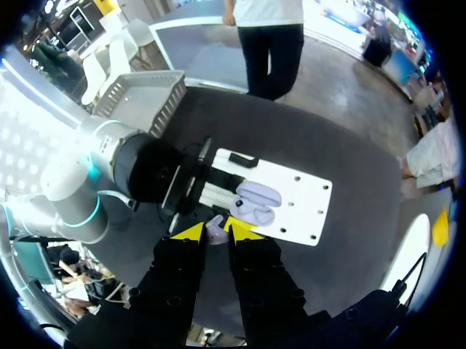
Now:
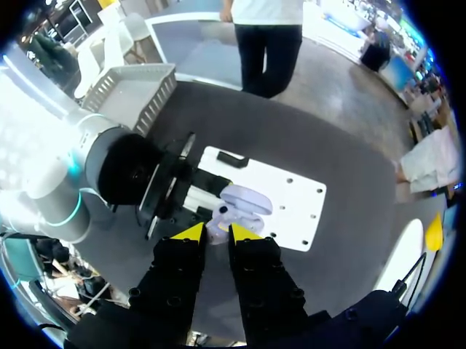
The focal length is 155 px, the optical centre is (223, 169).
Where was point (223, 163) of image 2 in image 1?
[234, 164]
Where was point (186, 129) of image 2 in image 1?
[200, 133]
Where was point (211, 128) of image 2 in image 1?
[222, 131]
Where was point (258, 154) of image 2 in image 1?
[267, 155]
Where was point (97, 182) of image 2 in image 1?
[127, 181]
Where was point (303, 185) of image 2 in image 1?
[310, 182]
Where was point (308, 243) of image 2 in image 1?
[316, 237]
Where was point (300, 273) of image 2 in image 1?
[309, 267]
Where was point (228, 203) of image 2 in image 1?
[243, 197]
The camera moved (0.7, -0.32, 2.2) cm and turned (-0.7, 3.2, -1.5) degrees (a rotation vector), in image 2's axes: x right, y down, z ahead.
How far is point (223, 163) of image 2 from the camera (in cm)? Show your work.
Same point in image 1: (234, 164)
Lens distortion: small
With the camera's turn undone = (234, 164) rotated by (0.7, -3.2, 1.5) degrees = (225, 162)
Disparity in x = 225 - 223 = 2 px, too small to triangulate
Depth ≈ 32.9 cm
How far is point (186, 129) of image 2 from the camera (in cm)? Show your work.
Same point in image 1: (200, 133)
Lens distortion: small
With the camera's turn undone = (200, 133) rotated by (0.7, -3.2, 1.5) degrees = (192, 130)
Disparity in x = 192 - 186 = 6 px, too small to triangulate
Depth ≈ 35.9 cm
